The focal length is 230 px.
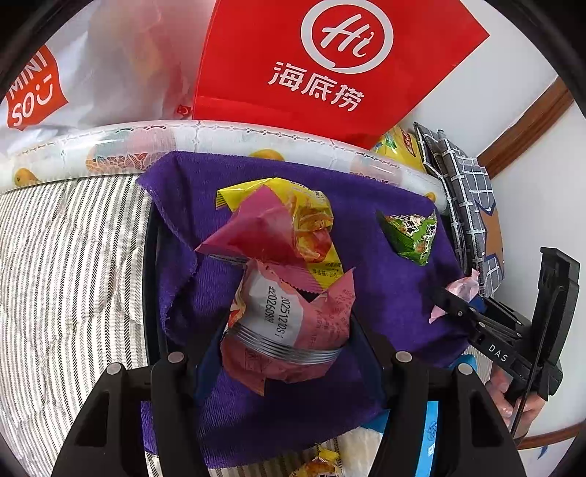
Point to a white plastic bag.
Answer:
(73, 66)

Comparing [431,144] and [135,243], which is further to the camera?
[431,144]

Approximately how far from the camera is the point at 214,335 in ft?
0.278

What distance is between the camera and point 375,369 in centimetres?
6.8

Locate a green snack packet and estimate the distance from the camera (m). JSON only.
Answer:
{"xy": [412, 231], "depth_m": 0.203}

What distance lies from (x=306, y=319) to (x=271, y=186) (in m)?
0.077

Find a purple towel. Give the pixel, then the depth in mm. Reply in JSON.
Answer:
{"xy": [366, 264], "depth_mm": 209}

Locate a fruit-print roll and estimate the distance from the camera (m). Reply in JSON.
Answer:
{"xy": [220, 139], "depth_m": 0.153}

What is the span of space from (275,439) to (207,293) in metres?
0.104

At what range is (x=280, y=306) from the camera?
0.098 metres

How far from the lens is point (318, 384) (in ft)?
0.478

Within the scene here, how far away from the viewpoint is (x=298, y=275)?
138 millimetres

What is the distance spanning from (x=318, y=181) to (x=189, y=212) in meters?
0.117

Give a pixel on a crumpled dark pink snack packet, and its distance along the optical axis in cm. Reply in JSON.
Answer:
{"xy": [293, 323], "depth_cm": 9.7}

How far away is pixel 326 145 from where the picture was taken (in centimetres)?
19.1

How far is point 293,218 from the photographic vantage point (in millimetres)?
125

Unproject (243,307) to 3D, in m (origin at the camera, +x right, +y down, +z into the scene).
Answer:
(-0.020, 0.024, 0.098)

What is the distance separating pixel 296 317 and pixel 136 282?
0.381ft

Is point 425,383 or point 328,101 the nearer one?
point 425,383

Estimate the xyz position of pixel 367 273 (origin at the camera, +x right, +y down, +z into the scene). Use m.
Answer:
(0.074, 0.019, 0.205)

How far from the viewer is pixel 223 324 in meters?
0.094

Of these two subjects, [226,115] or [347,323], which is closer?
[347,323]
